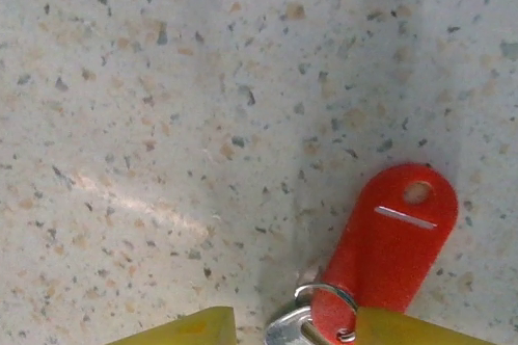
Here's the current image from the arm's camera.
Is a leftward sweep from the image centre the one that risks meeting the red tag at 396,233? Return JSON.
Answer:
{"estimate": "no"}
In the picture, is moving to the red tag at 396,233 from the centre a move away from or towards the left edge? Return JSON.
Answer:
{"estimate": "away from"}
